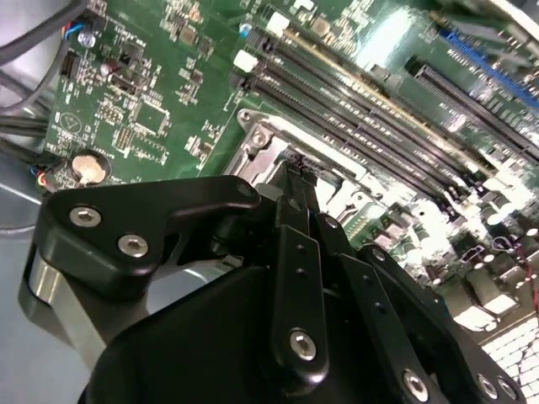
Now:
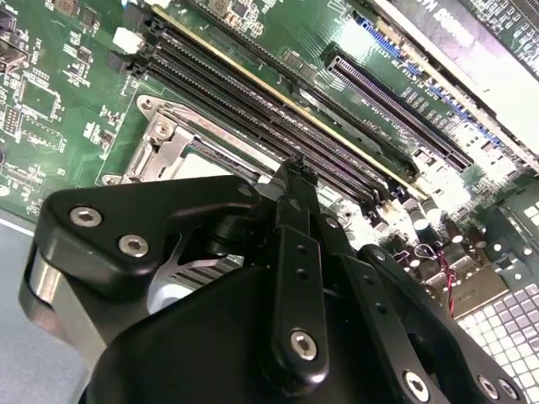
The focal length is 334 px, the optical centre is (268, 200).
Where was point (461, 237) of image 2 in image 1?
[535, 230]
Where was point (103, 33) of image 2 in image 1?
[215, 57]
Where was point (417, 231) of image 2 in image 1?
[489, 227]
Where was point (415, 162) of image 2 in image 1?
[488, 159]
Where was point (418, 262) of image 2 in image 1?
[492, 256]
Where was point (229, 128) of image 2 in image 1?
[318, 135]
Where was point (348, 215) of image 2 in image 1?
[422, 213]
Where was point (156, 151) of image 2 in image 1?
[251, 160]
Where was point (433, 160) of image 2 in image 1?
[506, 157]
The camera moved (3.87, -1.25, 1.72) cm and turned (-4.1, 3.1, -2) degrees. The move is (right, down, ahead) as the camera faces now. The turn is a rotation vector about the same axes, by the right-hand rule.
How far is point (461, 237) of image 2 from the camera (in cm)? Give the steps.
Same point in image 1: (535, 230)
Lens distortion: small
With the camera's turn undone = (535, 230) rotated by (4.1, -3.1, 2) degrees = (505, 214)
Parallax in x = 505 - 461 = 44 px
Pixels from centre = 505 - 268 = 237 px
Depth = (focal length * move right - pixels from centre * move ahead) / parallax = (334 * 3.87 - 237 * 1.72) / 44 = (1292.58 - 407.64) / 44 = 884.94 / 44 = 20.1 cm
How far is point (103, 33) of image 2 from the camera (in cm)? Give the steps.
Same point in image 1: (215, 57)
Lens distortion: small
With the camera's turn undone = (215, 57) rotated by (4.1, -3.1, 2) degrees = (200, 24)
Parallax in x = 200 - 103 = 97 px
Pixels from centre = 200 - 268 = -68 px
Depth = (focal length * move right - pixels from centre * move ahead) / parallax = (334 * 3.87 - (-68) * 1.72) / 97 = (1292.58 - (-116.96)) / 97 = 1409.54 / 97 = 14.5 cm
